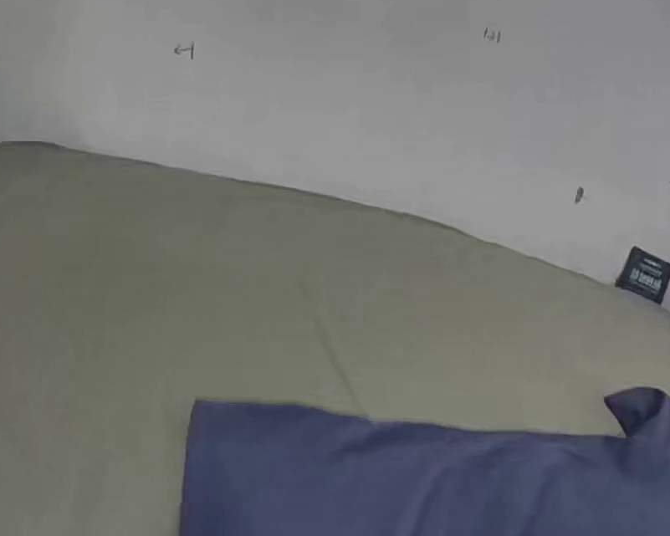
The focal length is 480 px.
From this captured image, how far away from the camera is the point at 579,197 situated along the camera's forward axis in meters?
1.117

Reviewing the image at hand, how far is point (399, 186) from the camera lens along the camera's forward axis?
3.652 feet

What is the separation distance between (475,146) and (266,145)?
1.556 feet

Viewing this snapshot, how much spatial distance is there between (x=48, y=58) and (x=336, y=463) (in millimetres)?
1169

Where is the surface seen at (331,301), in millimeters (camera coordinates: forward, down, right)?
(551, 38, -4)

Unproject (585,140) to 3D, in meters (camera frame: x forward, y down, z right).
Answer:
(1.065, -0.340, 0.605)

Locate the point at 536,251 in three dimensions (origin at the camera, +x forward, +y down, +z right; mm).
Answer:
(1169, -63, 514)

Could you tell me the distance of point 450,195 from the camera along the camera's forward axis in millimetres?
1121

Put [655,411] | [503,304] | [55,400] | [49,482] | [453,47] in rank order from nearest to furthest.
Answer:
[49,482] → [55,400] → [655,411] → [503,304] → [453,47]

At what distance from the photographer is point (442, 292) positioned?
68.1cm

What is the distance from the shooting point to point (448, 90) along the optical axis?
1.035 meters

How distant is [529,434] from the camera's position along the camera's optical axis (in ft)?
1.318

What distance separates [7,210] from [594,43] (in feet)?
4.042

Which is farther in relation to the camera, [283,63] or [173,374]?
[283,63]

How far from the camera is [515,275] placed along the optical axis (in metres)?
0.898

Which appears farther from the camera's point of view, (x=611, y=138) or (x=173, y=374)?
(x=611, y=138)

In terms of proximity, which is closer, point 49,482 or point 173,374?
point 49,482

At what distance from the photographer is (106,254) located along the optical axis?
0.523 metres

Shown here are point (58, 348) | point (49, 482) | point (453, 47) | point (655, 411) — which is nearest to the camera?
point (49, 482)

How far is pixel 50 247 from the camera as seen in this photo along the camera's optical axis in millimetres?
510

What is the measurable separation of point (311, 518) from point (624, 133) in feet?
3.931

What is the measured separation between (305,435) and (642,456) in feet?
1.192

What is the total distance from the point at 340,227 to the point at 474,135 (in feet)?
1.485
